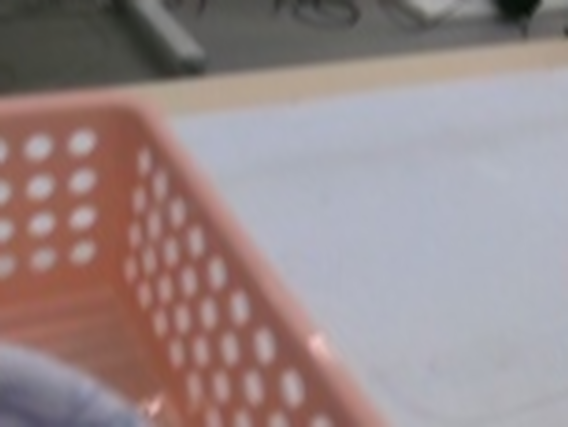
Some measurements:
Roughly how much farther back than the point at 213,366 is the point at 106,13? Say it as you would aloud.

one hundred eighty-six centimetres

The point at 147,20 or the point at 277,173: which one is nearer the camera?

the point at 277,173

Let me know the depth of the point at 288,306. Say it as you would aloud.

twenty-one centimetres

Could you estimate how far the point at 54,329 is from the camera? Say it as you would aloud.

twenty-nine centimetres

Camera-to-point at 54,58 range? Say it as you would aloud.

one hundred eighty-six centimetres

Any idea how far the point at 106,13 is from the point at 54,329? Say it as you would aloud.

one hundred ninety-three centimetres

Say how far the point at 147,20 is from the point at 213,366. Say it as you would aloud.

one hundred eighty-two centimetres

